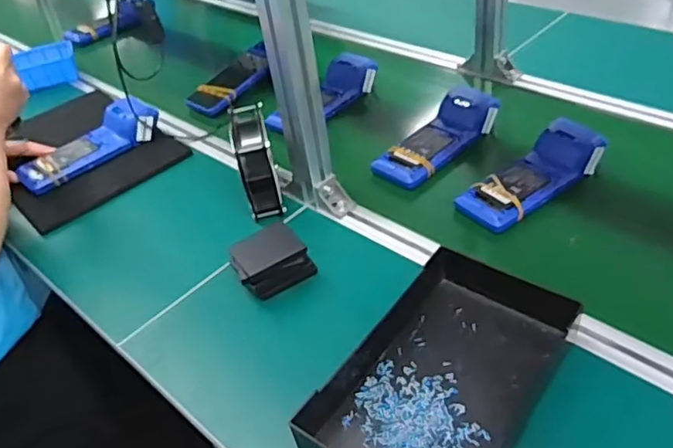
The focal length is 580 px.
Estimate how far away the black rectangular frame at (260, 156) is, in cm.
78.5
